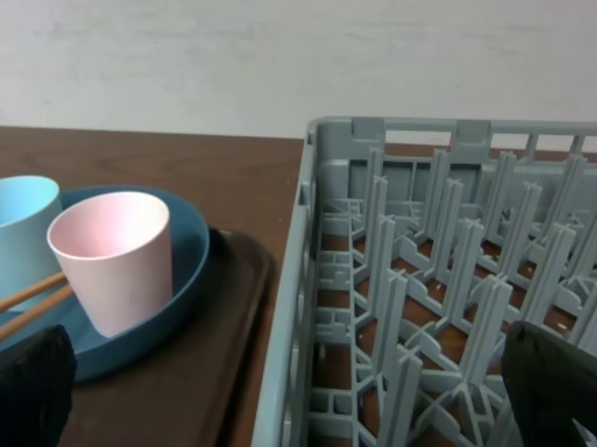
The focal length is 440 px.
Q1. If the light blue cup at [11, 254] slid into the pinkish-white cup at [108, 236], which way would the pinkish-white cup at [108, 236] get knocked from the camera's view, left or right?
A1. Right

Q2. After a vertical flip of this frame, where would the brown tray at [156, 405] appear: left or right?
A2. Left

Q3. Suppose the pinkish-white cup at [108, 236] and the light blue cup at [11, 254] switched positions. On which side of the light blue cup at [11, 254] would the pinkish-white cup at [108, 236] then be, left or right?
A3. Left

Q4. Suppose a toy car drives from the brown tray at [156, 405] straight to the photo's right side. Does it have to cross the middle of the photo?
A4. Yes

